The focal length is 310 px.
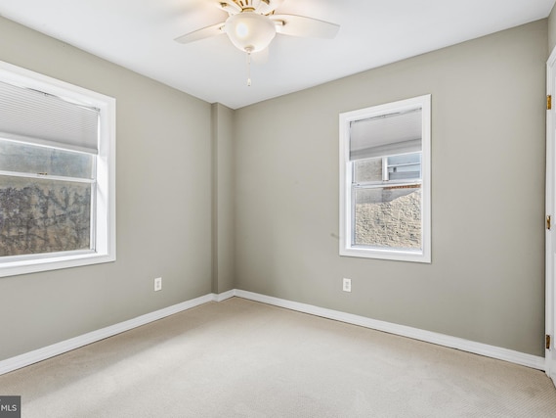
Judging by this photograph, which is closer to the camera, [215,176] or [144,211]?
[144,211]

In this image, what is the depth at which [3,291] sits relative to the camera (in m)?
2.11

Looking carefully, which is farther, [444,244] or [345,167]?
[345,167]

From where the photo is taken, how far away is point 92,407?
1.77 m

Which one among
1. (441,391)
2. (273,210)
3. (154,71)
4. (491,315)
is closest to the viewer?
(441,391)

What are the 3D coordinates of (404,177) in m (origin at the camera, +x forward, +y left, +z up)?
(3.02, -1.21, 0.30)

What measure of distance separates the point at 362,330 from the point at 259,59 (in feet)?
8.45

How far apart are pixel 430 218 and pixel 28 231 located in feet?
10.9

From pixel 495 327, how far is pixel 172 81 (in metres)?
3.70

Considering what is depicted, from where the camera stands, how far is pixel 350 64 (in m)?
2.91

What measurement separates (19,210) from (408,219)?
3.35 meters

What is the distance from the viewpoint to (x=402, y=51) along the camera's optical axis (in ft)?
8.87

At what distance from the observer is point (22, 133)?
228 cm

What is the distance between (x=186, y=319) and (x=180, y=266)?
1.93 ft

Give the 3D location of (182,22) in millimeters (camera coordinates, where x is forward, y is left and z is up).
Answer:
(2213, 700, 1359)

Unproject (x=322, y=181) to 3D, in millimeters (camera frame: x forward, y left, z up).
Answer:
(3367, -483, 297)

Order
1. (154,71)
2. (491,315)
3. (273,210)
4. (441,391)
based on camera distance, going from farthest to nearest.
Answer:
(273,210), (154,71), (491,315), (441,391)

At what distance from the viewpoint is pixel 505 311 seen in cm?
244

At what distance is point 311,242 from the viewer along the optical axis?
11.3 ft

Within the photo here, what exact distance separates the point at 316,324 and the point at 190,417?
167cm

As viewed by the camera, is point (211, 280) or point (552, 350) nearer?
point (552, 350)

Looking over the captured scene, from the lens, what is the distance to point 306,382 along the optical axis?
211 centimetres

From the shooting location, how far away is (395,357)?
96.5 inches
